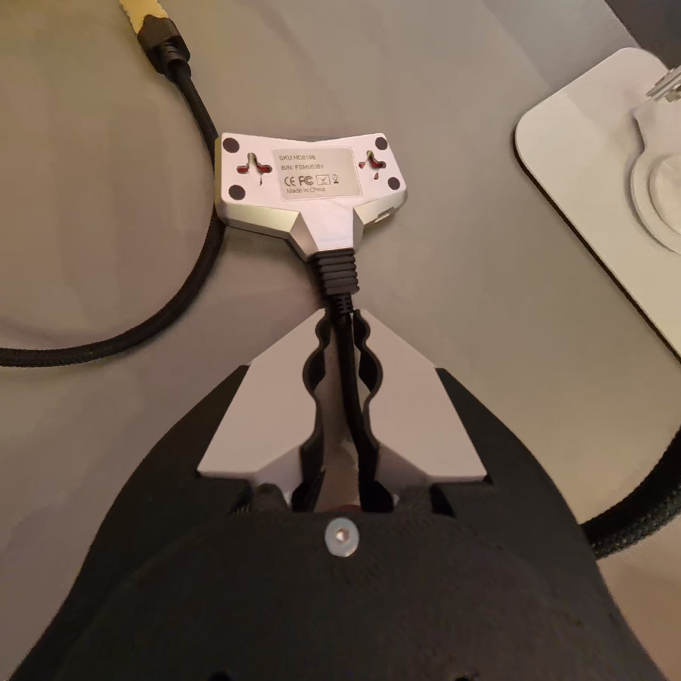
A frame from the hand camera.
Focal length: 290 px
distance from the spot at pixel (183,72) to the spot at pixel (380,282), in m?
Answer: around 0.152 meters
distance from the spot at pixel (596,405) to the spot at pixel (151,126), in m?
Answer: around 0.301 meters
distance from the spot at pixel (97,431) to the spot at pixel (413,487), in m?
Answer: around 0.142 meters
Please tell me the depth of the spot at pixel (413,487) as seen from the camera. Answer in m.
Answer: around 0.065 meters
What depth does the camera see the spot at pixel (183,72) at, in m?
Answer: around 0.151 meters
